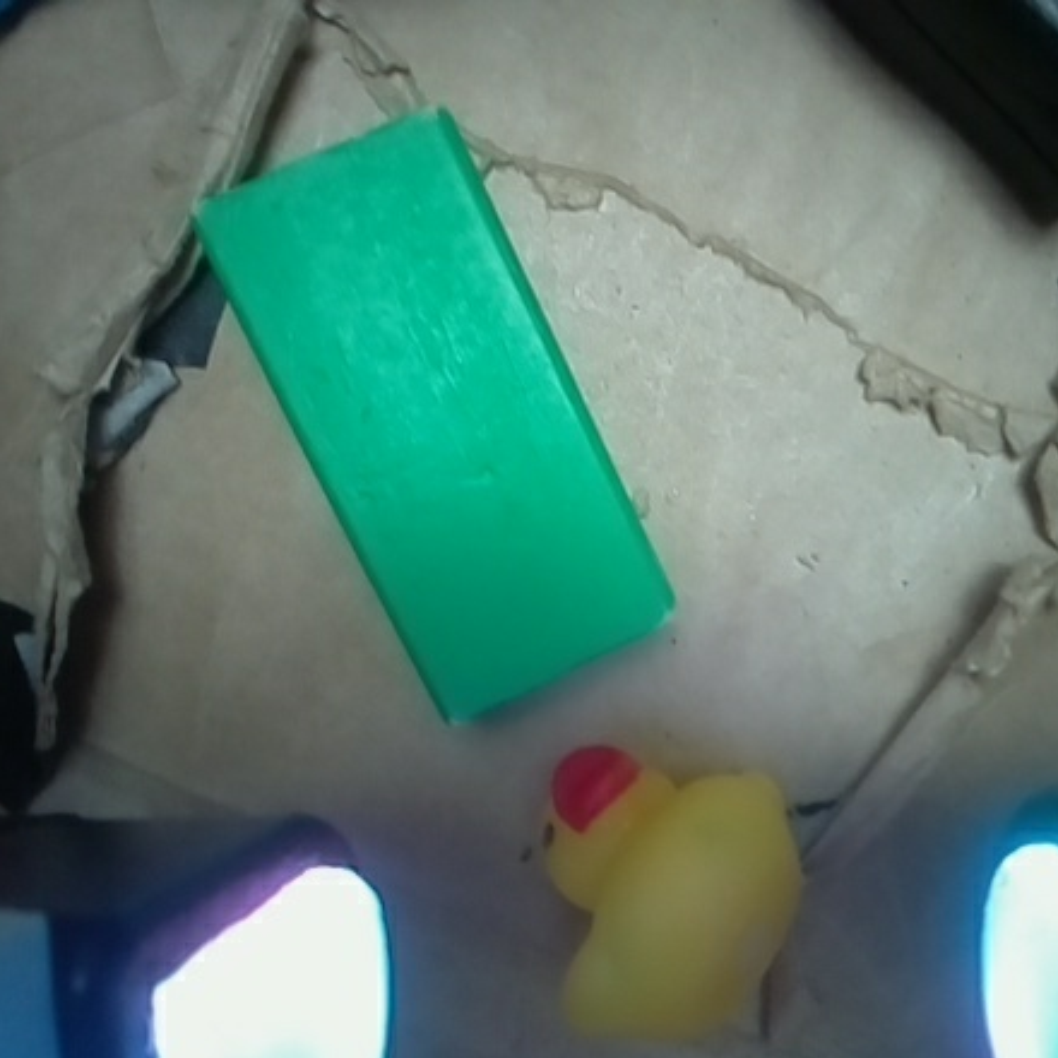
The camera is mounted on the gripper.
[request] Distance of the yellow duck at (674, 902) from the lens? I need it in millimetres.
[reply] approx. 82mm
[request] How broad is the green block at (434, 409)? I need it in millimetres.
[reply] approx. 29mm
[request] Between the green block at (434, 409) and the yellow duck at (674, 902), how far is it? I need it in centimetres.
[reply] approx. 5.7cm
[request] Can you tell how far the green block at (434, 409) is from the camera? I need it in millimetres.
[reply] approx. 84mm
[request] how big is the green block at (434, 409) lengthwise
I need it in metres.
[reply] approx. 0.061m
